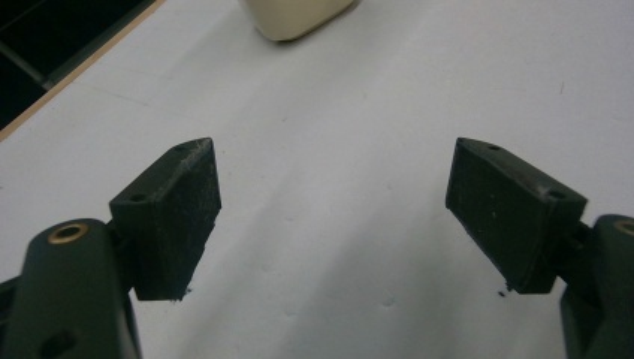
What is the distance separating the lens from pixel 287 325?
11.8 centimetres

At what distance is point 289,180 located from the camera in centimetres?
15.7

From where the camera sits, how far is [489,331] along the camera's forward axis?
0.097 metres

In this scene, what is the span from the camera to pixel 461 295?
105 mm

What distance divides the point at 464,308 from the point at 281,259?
0.228ft

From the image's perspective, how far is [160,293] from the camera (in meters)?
0.077

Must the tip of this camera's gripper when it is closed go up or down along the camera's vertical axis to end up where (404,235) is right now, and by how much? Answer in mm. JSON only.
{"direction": "down", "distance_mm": 26}

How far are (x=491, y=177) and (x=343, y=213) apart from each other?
0.212 feet

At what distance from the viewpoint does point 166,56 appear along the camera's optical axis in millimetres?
290

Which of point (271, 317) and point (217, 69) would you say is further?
point (217, 69)

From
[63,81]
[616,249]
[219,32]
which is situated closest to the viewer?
[616,249]

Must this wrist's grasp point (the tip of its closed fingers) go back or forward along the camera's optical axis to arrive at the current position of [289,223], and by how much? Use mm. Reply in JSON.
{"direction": "forward", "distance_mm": 35}

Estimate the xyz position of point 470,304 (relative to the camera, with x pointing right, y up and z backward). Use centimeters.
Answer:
(4.9, -3.9, -10.3)

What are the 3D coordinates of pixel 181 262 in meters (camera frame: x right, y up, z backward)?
(-0.034, -0.021, -0.081)

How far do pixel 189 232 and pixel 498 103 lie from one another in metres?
0.136

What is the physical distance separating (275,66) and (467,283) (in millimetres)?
176

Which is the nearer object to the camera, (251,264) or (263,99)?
(251,264)

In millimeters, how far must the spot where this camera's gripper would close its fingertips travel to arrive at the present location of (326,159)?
50

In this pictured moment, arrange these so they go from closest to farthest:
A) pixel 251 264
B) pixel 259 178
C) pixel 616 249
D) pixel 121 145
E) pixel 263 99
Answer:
pixel 616 249 < pixel 251 264 < pixel 259 178 < pixel 263 99 < pixel 121 145

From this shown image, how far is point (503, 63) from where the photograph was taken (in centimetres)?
15.5

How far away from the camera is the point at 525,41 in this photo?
0.158 metres

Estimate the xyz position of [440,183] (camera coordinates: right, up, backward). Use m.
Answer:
(0.049, -0.001, -0.130)

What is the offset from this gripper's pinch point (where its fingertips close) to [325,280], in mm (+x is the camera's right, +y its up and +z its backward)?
(-2, -43, -15)

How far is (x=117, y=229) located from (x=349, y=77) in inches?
5.88

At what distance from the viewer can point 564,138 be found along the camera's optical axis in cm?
12.4

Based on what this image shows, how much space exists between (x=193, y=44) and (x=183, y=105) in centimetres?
8.9
